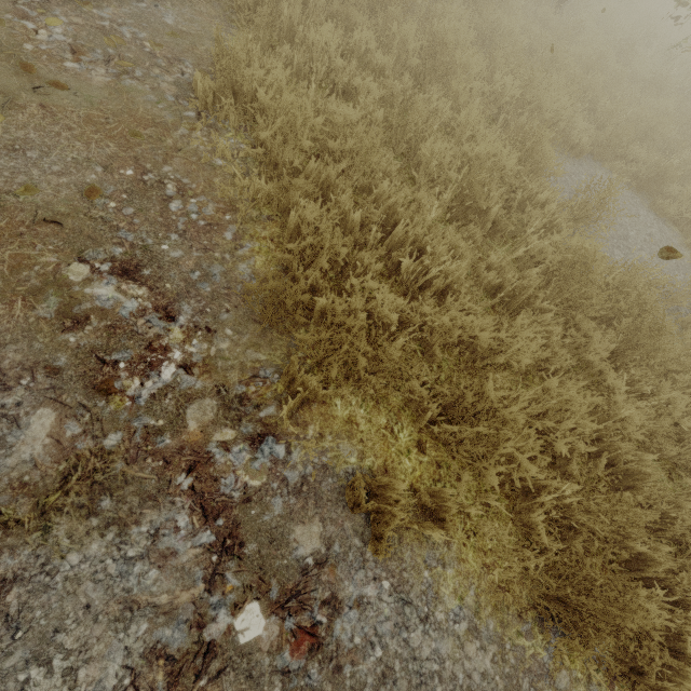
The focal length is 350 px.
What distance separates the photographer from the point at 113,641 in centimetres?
153

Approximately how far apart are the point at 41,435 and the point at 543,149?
18.0ft

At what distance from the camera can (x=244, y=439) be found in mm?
2082

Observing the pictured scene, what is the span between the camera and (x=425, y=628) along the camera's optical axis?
2.00 m

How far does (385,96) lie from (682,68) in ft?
43.3

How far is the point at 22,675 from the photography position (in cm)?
139

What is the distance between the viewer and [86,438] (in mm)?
1806

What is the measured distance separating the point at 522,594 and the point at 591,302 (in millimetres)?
2626

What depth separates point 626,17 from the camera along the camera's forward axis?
1273 cm

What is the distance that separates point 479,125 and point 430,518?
4.24 metres

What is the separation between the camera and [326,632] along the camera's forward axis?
1.82 meters

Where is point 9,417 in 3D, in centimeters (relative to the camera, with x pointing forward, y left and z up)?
(173, 168, -36)

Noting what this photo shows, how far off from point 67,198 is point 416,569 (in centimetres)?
332

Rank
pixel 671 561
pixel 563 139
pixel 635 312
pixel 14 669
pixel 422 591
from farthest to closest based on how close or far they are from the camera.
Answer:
pixel 563 139, pixel 635 312, pixel 671 561, pixel 422 591, pixel 14 669

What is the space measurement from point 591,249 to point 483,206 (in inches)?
53.5

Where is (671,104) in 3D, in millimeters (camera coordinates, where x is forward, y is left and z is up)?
(7777, -7328, 5432)

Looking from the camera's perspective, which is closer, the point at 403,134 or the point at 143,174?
the point at 143,174

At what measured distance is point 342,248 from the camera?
2395mm

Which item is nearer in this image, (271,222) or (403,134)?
(271,222)

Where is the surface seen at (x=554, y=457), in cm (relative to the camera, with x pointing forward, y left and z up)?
(290, -176, -94)

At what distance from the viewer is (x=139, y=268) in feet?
7.57

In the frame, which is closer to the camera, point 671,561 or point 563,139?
point 671,561

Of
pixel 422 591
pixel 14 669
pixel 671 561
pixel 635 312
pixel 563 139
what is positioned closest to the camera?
pixel 14 669
